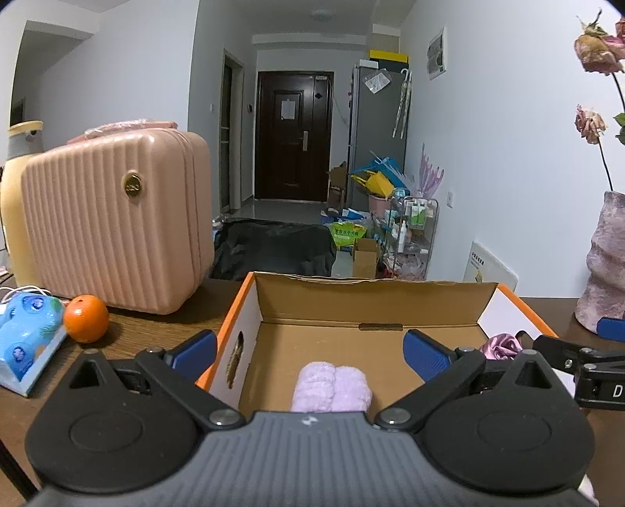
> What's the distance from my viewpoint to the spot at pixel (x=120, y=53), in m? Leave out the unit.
1.887
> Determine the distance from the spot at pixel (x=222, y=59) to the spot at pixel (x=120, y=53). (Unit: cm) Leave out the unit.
120.2
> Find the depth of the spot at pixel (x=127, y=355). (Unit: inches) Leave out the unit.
10.9
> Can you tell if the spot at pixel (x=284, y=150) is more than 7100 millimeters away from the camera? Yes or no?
No.
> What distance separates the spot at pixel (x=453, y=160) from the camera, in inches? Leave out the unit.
61.3
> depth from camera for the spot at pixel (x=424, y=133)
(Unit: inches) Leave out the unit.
82.6
